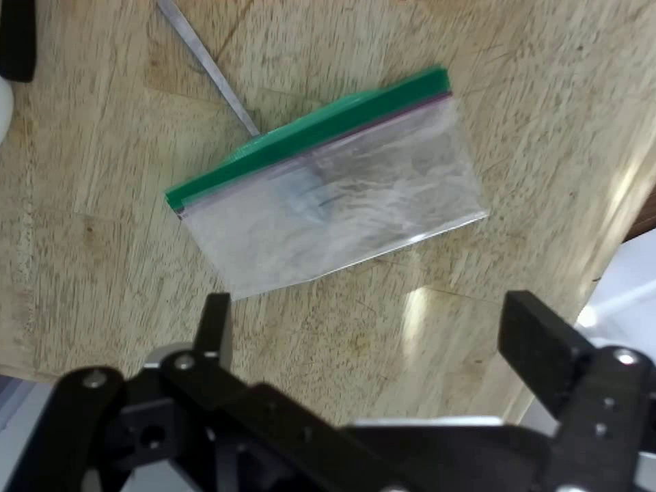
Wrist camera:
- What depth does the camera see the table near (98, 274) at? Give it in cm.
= 33.9
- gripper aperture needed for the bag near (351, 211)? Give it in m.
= 0.095
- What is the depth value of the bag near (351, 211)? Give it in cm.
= 29.8
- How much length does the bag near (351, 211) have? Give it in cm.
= 16.6
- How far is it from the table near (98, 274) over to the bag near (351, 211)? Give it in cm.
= 17.4
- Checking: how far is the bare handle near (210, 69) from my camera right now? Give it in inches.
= 10.7
